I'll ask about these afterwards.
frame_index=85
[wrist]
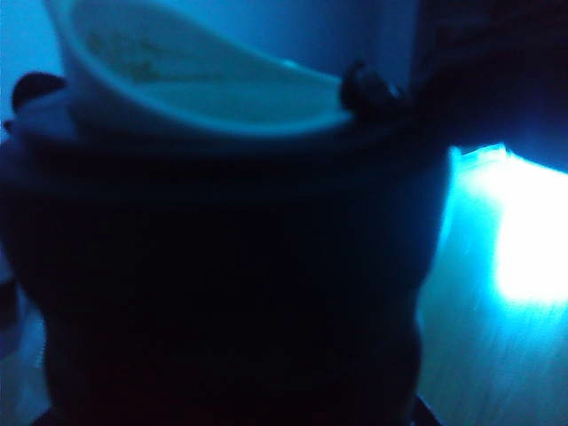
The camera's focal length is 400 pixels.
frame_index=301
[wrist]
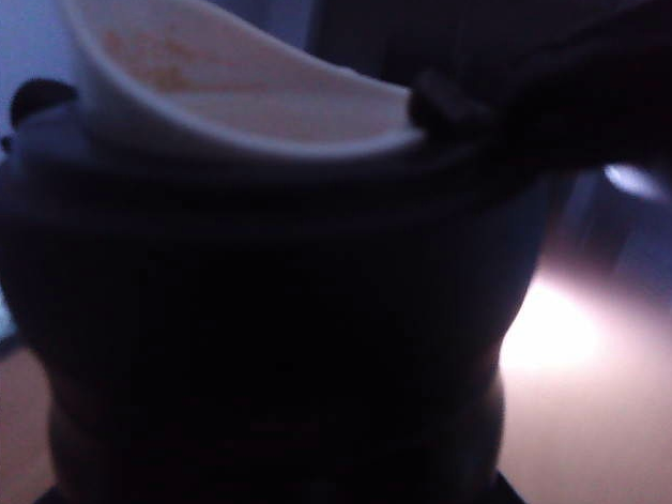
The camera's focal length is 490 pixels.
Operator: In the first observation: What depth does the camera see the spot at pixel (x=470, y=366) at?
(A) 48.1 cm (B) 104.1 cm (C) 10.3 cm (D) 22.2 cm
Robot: A
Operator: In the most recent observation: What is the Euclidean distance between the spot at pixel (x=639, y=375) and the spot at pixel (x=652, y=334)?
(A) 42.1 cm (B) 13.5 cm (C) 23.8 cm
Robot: C
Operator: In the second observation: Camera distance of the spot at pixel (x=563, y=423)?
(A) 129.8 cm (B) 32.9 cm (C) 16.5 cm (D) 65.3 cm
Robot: D
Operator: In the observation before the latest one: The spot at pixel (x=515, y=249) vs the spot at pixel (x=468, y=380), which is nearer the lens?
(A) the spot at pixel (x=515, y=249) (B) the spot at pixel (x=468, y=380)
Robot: B
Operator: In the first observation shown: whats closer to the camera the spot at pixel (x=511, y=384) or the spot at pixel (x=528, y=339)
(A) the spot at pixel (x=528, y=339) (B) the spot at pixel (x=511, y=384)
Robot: B
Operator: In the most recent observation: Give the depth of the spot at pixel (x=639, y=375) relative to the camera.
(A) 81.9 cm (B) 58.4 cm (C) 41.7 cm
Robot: A
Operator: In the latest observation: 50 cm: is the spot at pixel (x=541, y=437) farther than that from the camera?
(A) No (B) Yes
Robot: B
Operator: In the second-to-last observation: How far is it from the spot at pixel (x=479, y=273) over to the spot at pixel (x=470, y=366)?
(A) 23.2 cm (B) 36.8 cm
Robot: A
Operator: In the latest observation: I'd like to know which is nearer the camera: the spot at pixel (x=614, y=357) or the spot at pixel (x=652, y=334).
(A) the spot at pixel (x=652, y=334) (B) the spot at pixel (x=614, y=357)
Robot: B
